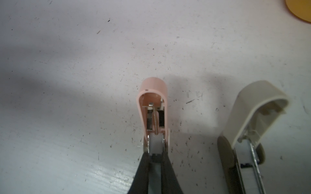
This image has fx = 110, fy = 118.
depth to the point at (127, 136):
133 millimeters
depth reading for the point at (188, 19):
173 millimeters
distance camera to the point at (219, 118):
126 millimeters
the point at (257, 162) depth:
95 millimeters
the point at (279, 82) depth estimate:
129 millimeters
the point at (244, 62) range from camera:
142 millimeters
